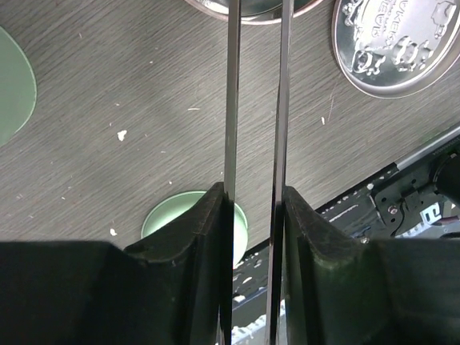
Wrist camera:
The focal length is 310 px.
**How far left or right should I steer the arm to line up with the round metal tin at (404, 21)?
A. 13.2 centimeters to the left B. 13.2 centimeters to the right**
B

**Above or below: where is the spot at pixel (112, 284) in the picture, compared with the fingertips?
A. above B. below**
B

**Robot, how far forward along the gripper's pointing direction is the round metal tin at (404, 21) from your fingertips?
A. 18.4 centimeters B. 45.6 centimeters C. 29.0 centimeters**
A

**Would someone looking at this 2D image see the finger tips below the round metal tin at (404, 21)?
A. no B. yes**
B

